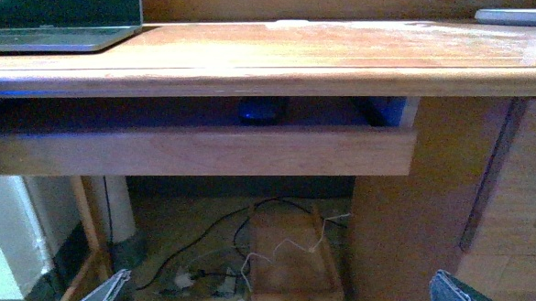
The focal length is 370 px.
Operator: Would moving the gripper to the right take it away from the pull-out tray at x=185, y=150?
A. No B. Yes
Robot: B
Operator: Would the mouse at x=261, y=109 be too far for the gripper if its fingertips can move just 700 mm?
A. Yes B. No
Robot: B
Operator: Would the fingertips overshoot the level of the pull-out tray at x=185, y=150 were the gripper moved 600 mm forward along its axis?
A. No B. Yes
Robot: B
